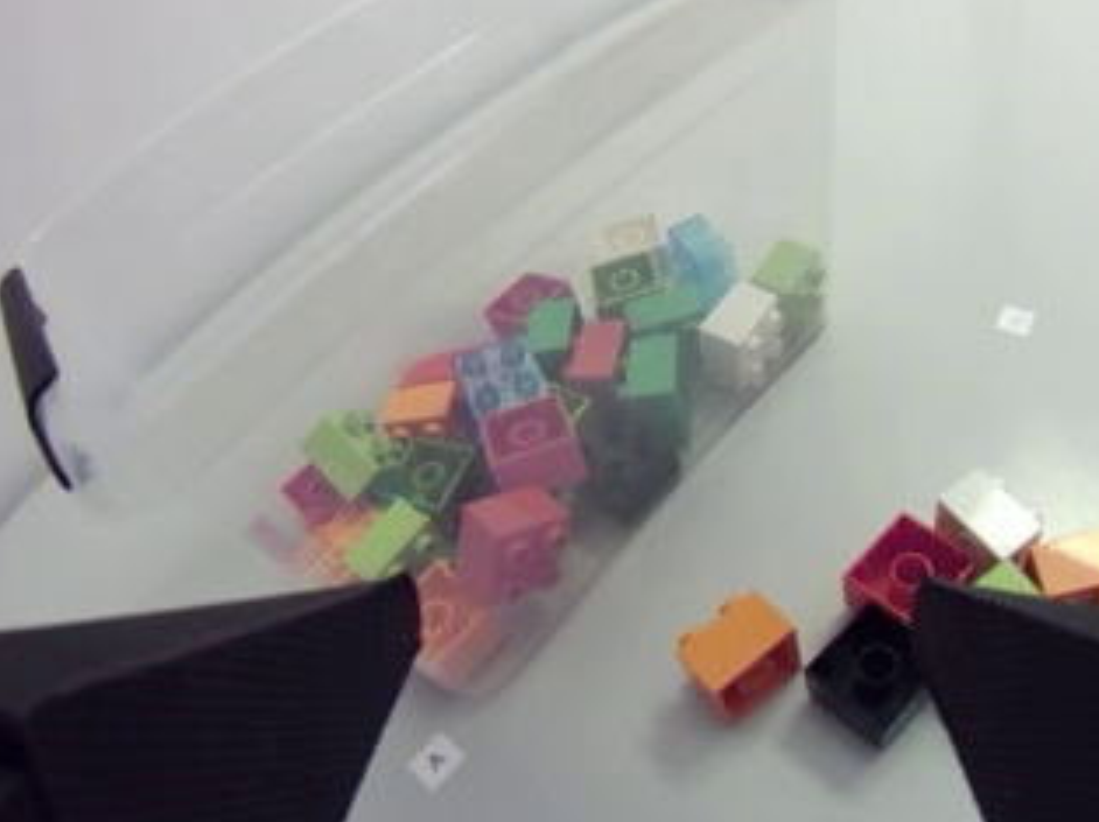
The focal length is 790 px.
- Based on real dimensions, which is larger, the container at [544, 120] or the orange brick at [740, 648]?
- The container.
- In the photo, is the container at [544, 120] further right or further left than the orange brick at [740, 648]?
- Left.
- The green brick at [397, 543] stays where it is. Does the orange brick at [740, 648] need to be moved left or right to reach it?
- Left.
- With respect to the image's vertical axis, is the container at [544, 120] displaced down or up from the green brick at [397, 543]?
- Up.
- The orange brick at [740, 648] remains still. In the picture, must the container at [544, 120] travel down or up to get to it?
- Down.
